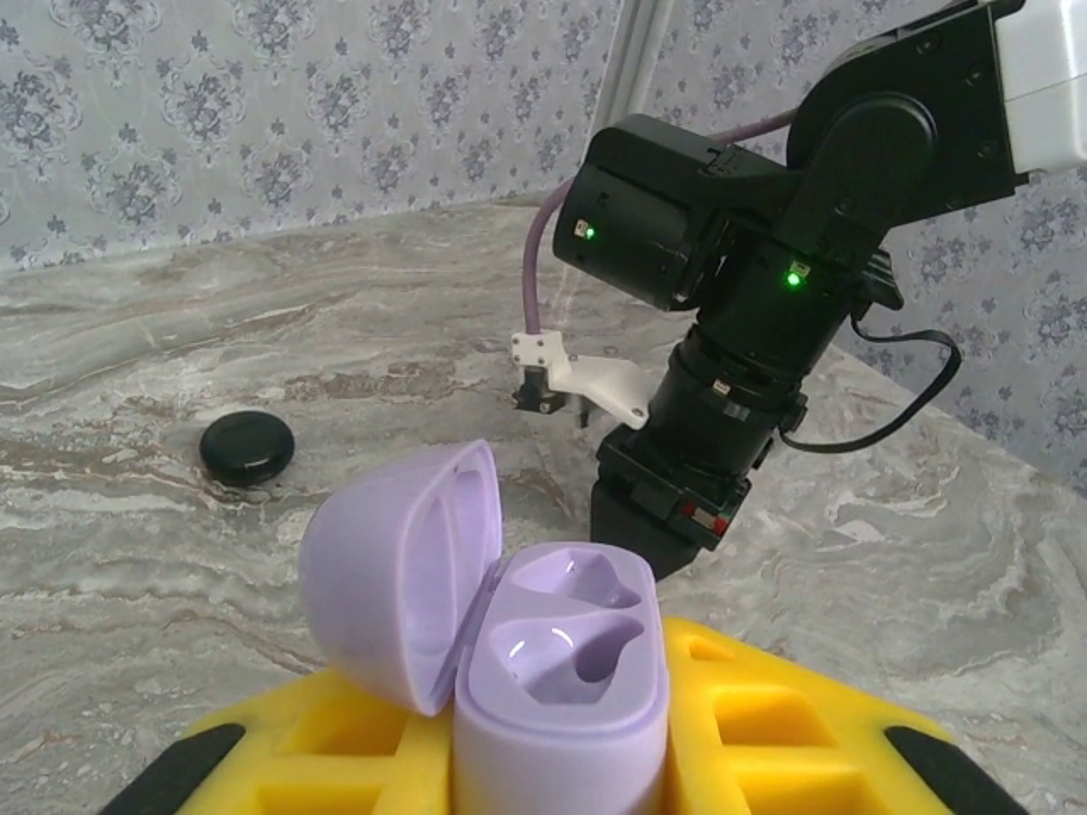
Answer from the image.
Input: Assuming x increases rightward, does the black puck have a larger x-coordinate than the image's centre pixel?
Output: no
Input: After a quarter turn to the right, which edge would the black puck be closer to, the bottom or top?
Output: top
